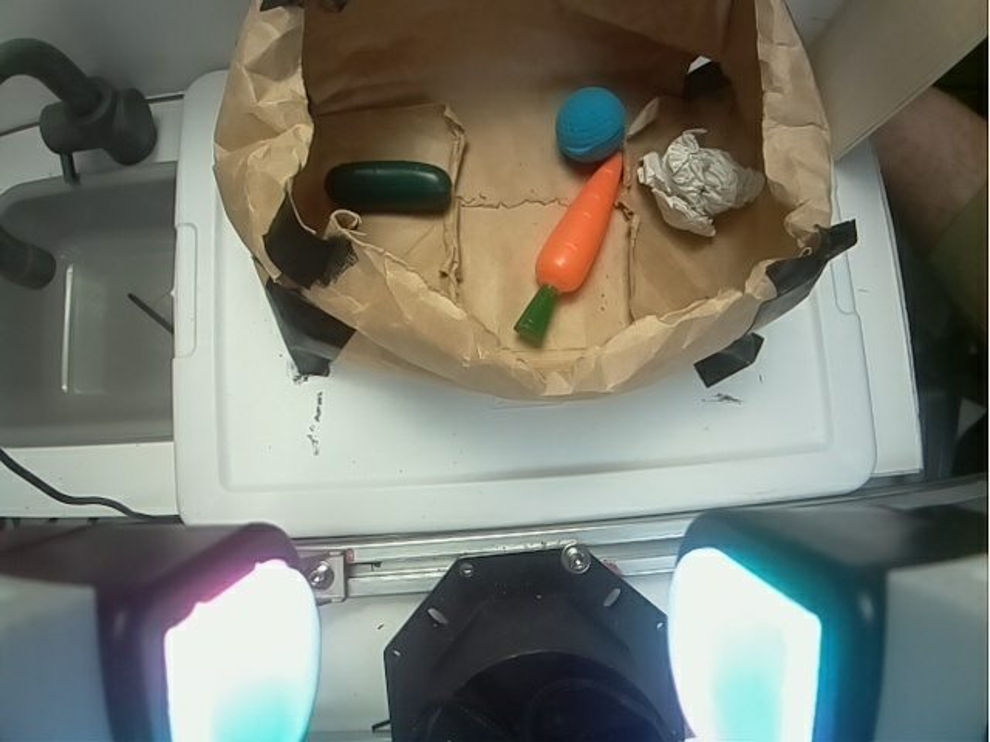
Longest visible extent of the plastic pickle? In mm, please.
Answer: Roughly 73 mm
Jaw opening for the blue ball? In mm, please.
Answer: Roughly 36 mm
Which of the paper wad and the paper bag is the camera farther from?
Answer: The paper wad
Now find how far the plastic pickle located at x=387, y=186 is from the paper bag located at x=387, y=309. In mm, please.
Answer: Roughly 133 mm
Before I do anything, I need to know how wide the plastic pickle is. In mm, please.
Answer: Roughly 27 mm
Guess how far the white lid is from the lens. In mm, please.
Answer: Roughly 284 mm
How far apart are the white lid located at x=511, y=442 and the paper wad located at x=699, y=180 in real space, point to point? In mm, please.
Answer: Roughly 169 mm
